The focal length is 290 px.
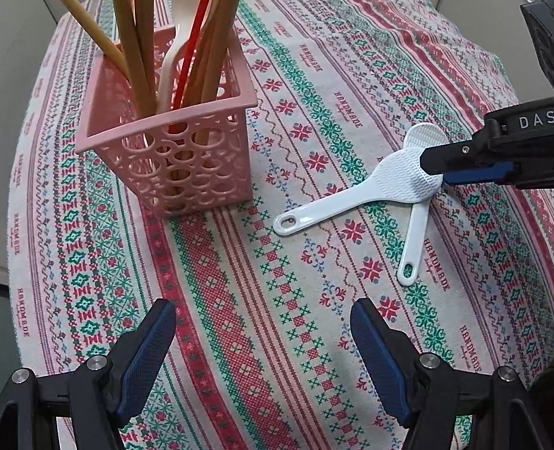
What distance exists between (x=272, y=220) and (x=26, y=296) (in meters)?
0.210

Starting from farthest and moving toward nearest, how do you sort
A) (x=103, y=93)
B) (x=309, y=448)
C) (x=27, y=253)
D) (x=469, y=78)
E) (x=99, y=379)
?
(x=469, y=78) > (x=27, y=253) > (x=309, y=448) > (x=103, y=93) > (x=99, y=379)

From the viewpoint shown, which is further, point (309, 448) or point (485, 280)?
point (485, 280)

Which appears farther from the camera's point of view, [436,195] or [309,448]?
[436,195]

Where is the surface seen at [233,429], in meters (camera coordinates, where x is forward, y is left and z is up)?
(0.147, 0.026, -0.127)

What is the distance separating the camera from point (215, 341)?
167 millimetres

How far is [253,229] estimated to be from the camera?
0.631ft

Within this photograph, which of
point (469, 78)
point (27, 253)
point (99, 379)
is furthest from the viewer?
point (469, 78)

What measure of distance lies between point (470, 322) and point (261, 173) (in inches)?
7.59

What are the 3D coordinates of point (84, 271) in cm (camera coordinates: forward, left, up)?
(17.7, 14.0, -3.4)

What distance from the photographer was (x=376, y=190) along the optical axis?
0.202 metres

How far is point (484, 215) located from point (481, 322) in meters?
0.089

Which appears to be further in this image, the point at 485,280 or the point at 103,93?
the point at 485,280

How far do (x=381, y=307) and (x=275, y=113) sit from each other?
6.59 inches

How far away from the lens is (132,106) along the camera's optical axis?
14.9 cm

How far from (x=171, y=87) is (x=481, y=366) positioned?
275mm

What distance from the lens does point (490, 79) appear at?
264 millimetres

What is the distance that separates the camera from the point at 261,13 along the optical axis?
0.290 m

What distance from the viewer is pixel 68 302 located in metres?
0.167

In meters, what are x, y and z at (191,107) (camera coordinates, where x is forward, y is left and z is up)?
(0.101, 0.032, 0.045)

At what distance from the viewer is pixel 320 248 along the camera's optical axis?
0.189 meters

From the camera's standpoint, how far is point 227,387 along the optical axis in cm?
15.6

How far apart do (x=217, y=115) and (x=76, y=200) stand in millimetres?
165
